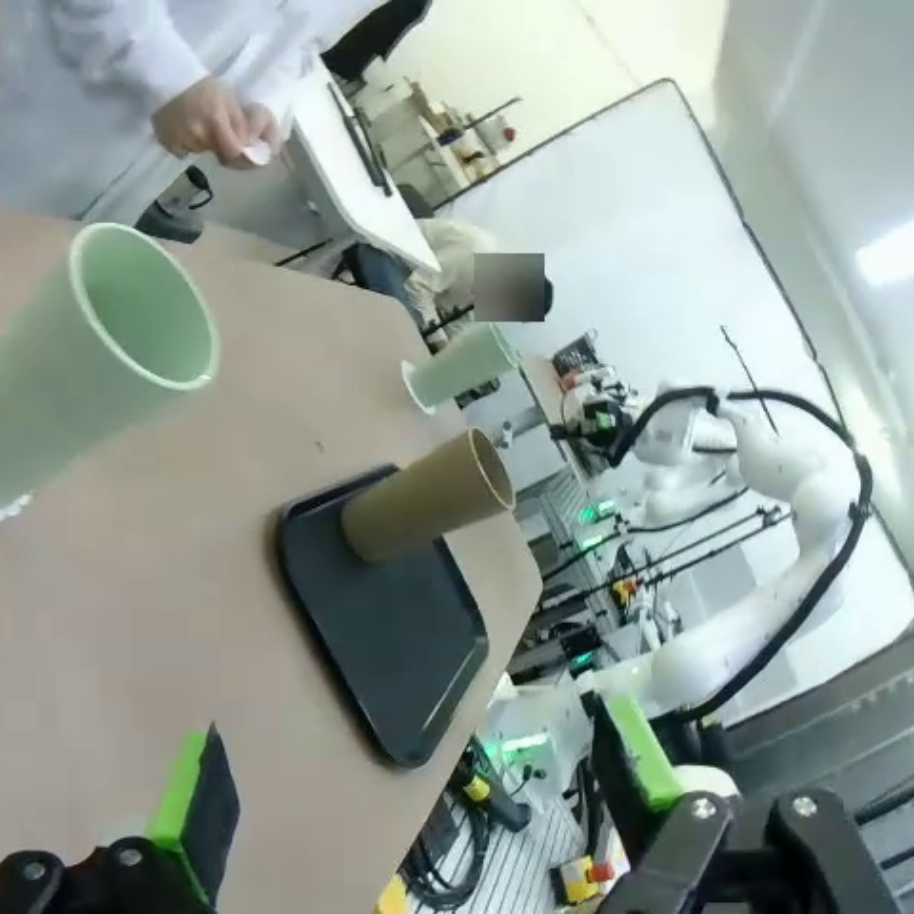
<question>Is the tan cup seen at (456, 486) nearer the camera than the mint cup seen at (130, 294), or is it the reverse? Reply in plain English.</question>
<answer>It's the mint cup.</answer>
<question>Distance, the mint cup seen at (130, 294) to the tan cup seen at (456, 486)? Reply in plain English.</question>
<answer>0.365 m</answer>
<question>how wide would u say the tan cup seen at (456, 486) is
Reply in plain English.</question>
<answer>Best guess: 0.070 m.</answer>
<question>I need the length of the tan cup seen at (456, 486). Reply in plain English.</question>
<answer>That's around 0.171 m.</answer>
